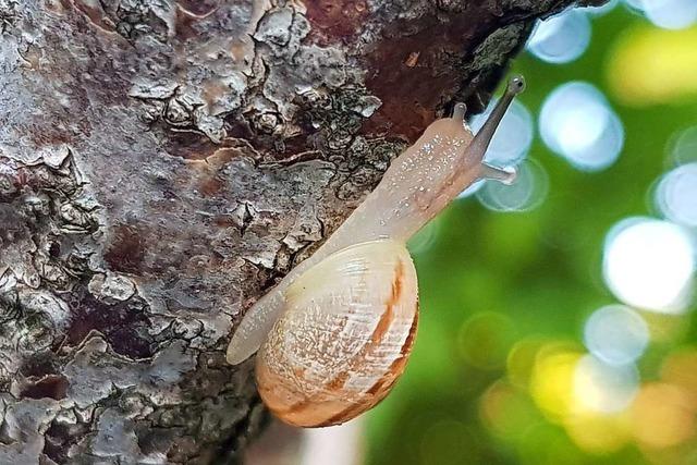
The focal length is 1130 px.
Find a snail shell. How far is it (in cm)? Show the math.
Position in the image: (341, 335)
Edge pixels: (284, 420), (402, 244)
Apparent size = sqrt((402 - 284)**2 + (420 - 244)**2) = 212 px
True size ~ 1.5 cm
Depth = focal length * true size / apparent size = 1130 * 1.5 / 212 = 8.0 cm
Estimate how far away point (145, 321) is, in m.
0.072
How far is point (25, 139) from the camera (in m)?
0.068
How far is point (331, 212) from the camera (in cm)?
7.2
